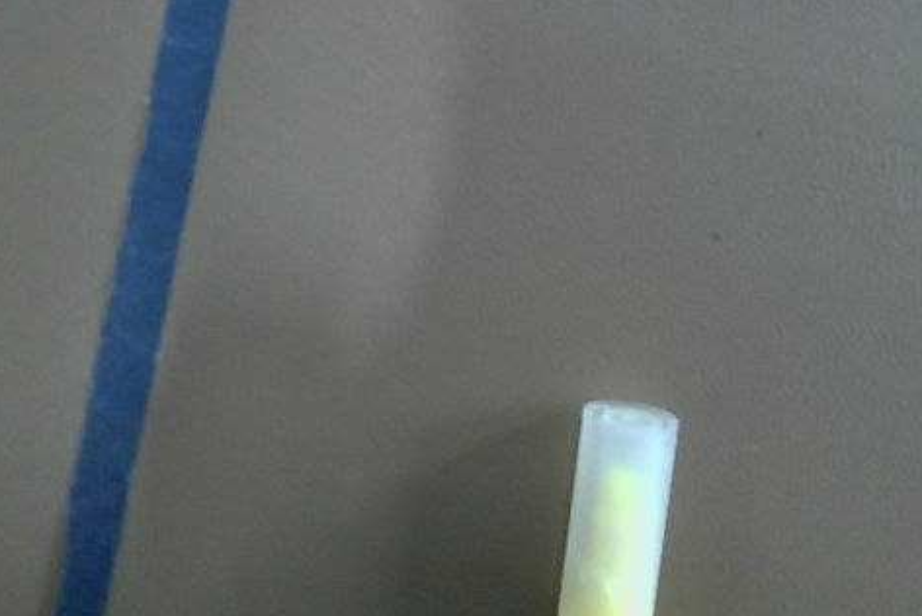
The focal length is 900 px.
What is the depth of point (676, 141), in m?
0.153
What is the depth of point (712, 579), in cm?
15.7
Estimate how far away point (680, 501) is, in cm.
15.6
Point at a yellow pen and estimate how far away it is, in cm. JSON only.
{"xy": [626, 460], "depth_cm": 14.6}
